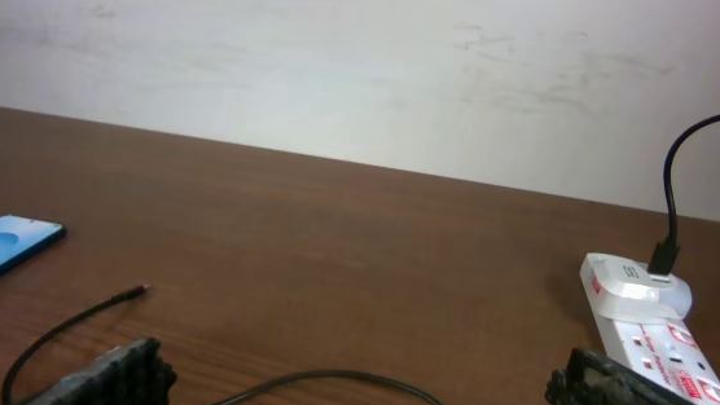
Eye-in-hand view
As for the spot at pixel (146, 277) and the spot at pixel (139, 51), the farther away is the spot at pixel (139, 51).
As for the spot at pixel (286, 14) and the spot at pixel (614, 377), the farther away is the spot at pixel (286, 14).
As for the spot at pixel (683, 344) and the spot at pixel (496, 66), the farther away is the spot at pixel (496, 66).
